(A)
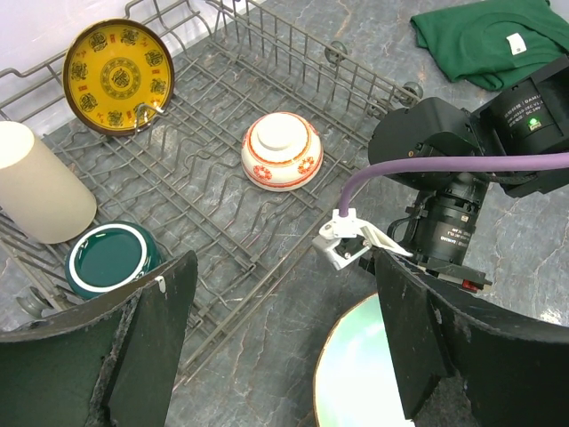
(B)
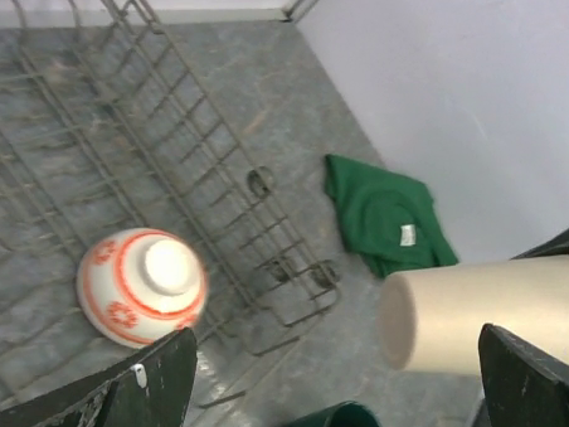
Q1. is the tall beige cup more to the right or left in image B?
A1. right

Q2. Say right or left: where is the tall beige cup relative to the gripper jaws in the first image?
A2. left

